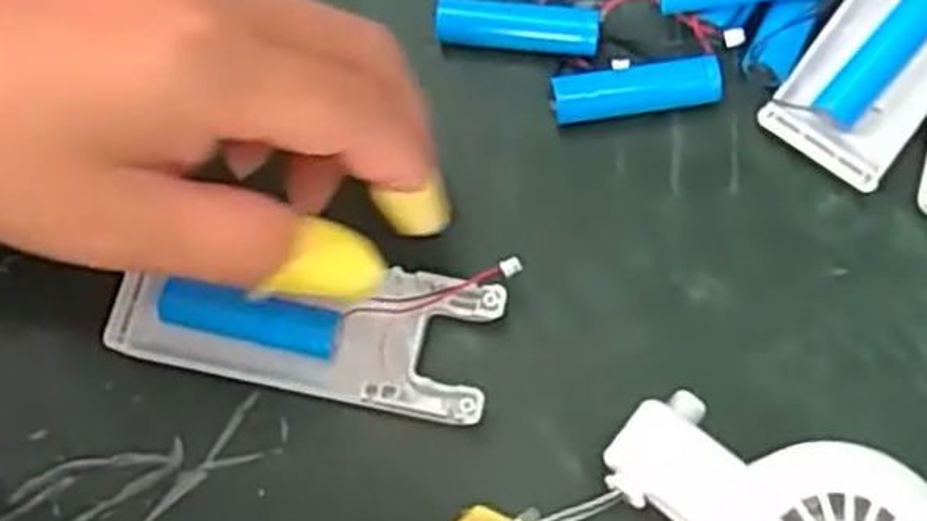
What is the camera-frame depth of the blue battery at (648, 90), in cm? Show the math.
Opposite edges: (552, 102), (722, 77)
Real span parallel to the image plane ≈ 5.2 cm
Span in the image = sqrt((722 - 552)^2 + (102 - 77)^2) = 172 px
Focal length ≈ 1060 px
Depth = focal length * real span / span in the image = 1060 * 5.2 / 172 = 32.0 cm
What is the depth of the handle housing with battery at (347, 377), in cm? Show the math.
Opposite edges: (107, 318), (484, 398)
Real span parallel to the image plane ≈ 10.9 cm
Span in the image = sqrt((484 - 107)^2 + (398 - 318)^2) = 385 px
Depth = focal length * real span / span in the image = 1060 * 10.9 / 385 = 30.0 cm
